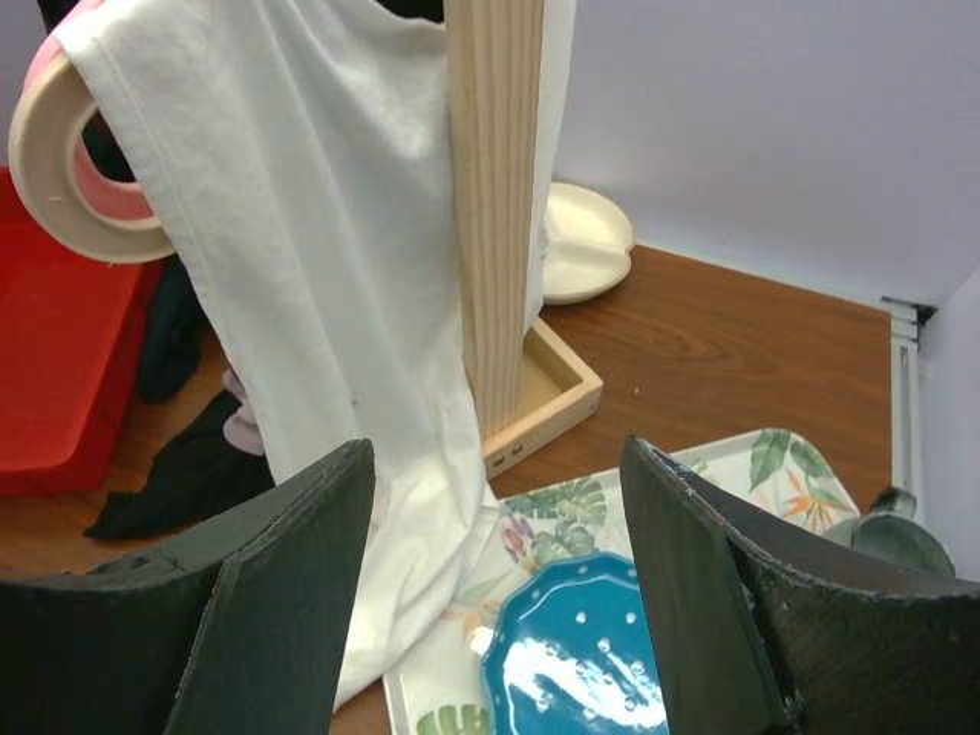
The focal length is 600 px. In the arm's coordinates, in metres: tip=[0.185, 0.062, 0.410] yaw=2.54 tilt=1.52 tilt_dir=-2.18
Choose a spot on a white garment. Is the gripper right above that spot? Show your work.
White garment: pixel (280, 129)
Going straight down, the gripper lands at: (502, 703)
Gap right in the picture: about -0.087 m
Gap up in the picture: about 0.146 m
Picture right, in the arm's axes = (cos(yaw), sin(yaw)) = (cos(2.54), sin(2.54)) = (-0.824, 0.566)
Picture up, in the arm's axes = (-sin(yaw), cos(yaw)) = (-0.566, -0.824)
Move = gap right * picture right + gap up * picture up = -0.087 * (-0.824, 0.566) + 0.146 * (-0.566, -0.824) = (-0.011, -0.170) m
Goal = tip + move = (0.185, 0.062) + (-0.011, -0.170) = (0.174, -0.108) m
Length of the move = sqrt((-0.011)^2 + (-0.170)^2) = 0.170 m
Lined up (within 0.02 m)? 0.170 >= 0.02, so no
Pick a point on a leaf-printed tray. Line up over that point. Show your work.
Leaf-printed tray: pixel (570, 519)
Going straight down, the gripper lands at: (502, 703)
Gap right in the picture: about 0.063 m
Gap up in the picture: about 0.155 m
Picture right, in the arm's axes = (cos(yaw), sin(yaw)) = (cos(2.54), sin(2.54)) = (-0.824, 0.566)
Picture up, in the arm's axes = (-sin(yaw), cos(yaw)) = (-0.566, -0.824)
Move = gap right * picture right + gap up * picture up = 0.063 * (-0.824, 0.566) + 0.155 * (-0.566, -0.824) = (-0.140, -0.092) m
Goal = tip + move = (0.185, 0.062) + (-0.140, -0.092) = (0.045, -0.030) m
Length of the move = sqrt((-0.140)^2 + (-0.092)^2) = 0.168 m
Already lined up (within 0.02 m)? 0.168 >= 0.02, so no
